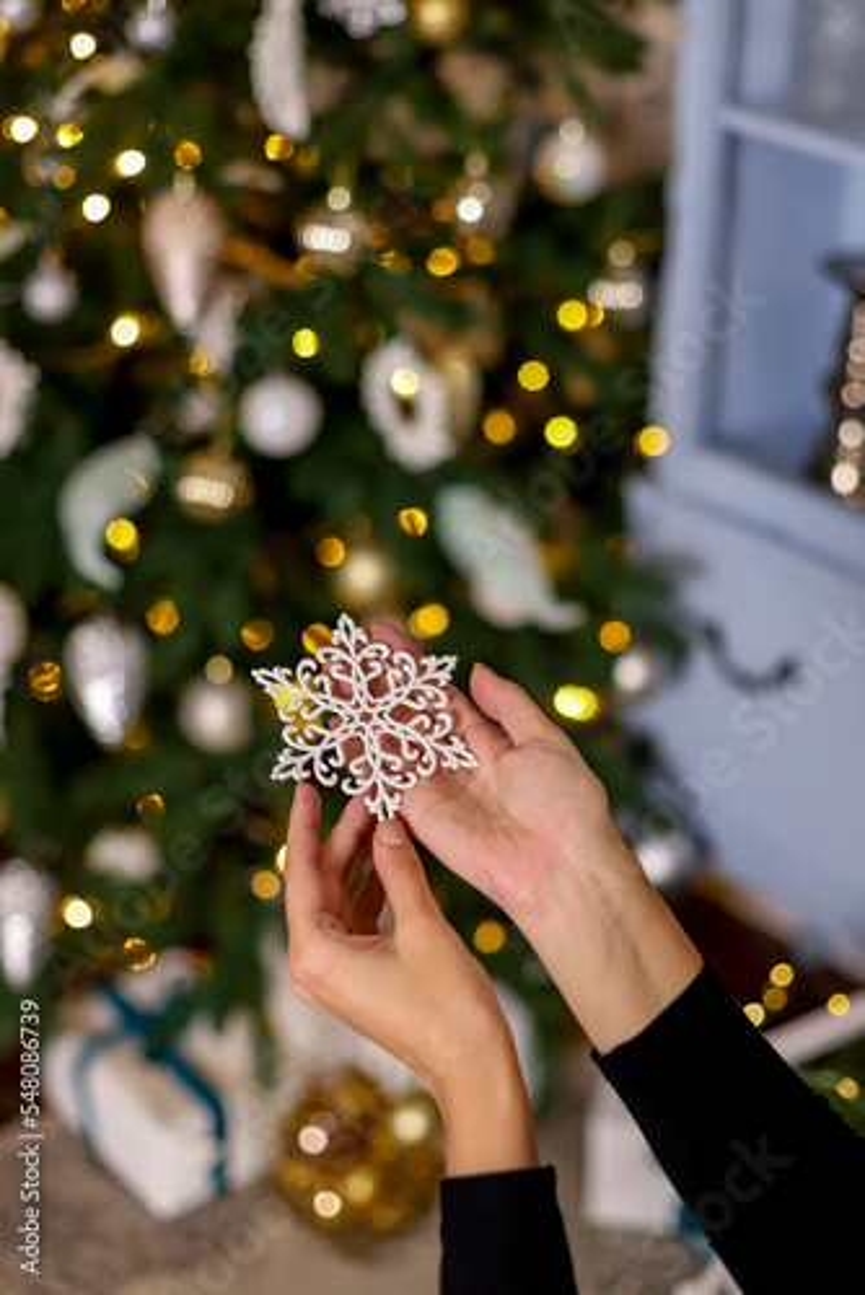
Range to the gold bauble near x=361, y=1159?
1.79 metres.

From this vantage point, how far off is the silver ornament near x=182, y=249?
1.68 metres.

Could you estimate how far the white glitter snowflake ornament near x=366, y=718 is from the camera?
1.15 metres.

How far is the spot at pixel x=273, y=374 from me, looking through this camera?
1.74 metres.

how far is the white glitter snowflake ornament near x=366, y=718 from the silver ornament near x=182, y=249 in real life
0.63 metres.

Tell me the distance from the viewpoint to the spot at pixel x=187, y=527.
1.79 metres.

